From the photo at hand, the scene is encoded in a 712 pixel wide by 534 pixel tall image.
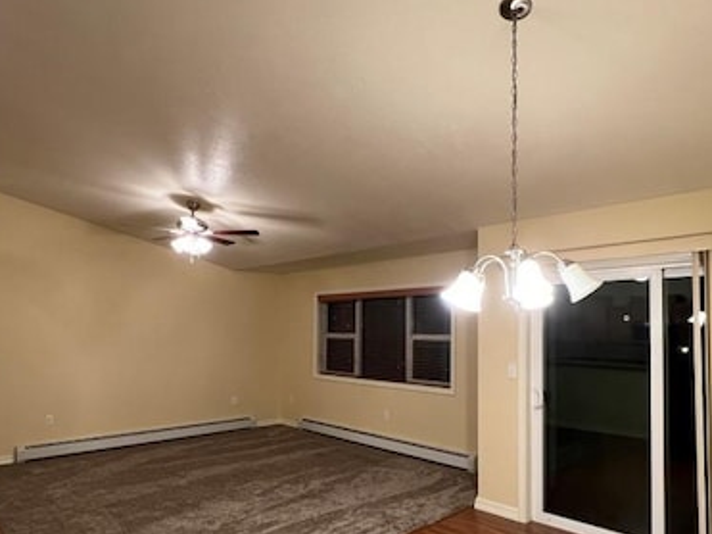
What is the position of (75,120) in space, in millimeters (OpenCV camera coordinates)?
(-1954, -989, 3455)

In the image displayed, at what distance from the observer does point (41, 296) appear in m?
5.54

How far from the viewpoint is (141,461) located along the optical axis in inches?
206

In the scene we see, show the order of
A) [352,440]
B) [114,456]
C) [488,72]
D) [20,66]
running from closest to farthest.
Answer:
[488,72] → [20,66] → [114,456] → [352,440]

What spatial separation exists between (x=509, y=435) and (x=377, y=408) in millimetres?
2774

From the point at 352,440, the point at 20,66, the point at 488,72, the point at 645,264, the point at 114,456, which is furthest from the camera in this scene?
the point at 352,440

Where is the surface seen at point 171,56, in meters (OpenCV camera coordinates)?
(-0.94, -1.05, 2.58)

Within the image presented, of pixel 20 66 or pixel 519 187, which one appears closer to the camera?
pixel 20 66

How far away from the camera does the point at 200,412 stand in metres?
6.83

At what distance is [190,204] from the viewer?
191 inches

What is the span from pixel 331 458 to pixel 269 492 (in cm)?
140

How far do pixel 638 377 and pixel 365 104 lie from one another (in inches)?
107

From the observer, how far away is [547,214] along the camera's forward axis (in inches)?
152

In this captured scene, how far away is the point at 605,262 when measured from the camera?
141 inches

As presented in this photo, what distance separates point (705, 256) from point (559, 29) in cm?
195

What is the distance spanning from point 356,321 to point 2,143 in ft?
15.0

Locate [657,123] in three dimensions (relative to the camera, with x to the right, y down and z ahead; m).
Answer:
(1.55, -0.71, 2.58)

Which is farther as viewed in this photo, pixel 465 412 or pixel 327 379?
pixel 327 379

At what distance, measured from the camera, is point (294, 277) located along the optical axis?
7885mm

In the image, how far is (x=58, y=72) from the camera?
9.43 ft

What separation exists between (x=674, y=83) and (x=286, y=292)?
6.39m

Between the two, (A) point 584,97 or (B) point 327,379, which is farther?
(B) point 327,379

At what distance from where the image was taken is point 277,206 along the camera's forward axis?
4569 mm
